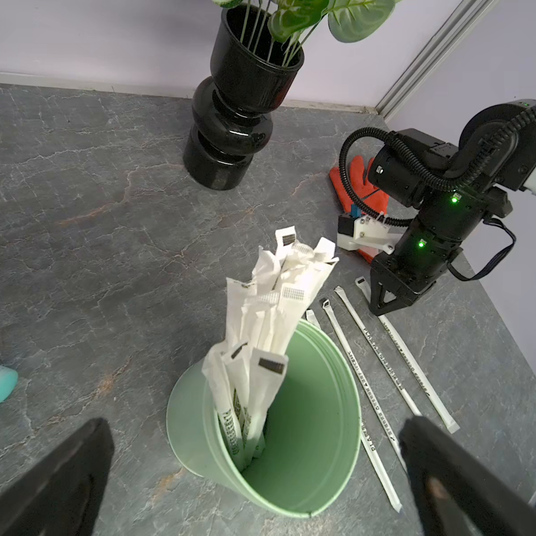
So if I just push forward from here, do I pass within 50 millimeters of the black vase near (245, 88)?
No
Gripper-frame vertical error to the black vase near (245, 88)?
99 millimeters up
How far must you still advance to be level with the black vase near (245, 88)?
Around 279 millimeters
